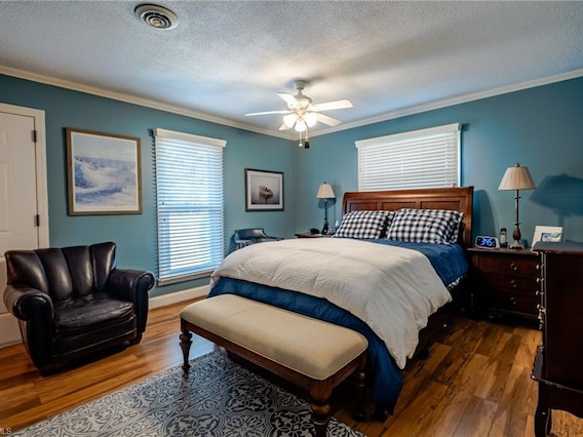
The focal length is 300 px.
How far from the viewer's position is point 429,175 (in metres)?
4.05

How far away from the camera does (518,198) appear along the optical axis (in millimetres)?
3277

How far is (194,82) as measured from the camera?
10.6 ft

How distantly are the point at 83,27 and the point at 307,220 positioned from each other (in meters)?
4.06

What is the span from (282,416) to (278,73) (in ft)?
9.48

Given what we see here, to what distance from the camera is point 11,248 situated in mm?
2978

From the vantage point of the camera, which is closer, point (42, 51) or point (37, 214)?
point (42, 51)

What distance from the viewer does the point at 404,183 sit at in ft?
14.0

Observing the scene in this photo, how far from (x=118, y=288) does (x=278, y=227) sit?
294 cm

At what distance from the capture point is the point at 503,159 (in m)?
3.49

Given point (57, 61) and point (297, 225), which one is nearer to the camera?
point (57, 61)

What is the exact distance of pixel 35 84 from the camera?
3063 millimetres

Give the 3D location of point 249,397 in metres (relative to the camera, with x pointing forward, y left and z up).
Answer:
(2.07, 0.28, -1.22)

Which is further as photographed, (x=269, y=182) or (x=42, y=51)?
(x=269, y=182)

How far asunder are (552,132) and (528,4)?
1.75 m

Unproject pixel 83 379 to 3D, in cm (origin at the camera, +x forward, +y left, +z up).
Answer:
(234, 158, -122)

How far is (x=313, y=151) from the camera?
5.44 metres

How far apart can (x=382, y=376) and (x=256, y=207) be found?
3715 millimetres

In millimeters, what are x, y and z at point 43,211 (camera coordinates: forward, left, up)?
(3113, 2506, 67)

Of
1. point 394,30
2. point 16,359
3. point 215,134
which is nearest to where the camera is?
point 394,30

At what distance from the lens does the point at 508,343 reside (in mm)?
2752

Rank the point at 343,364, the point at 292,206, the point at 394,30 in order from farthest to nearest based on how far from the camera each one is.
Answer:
the point at 292,206
the point at 394,30
the point at 343,364

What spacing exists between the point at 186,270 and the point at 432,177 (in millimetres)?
3599
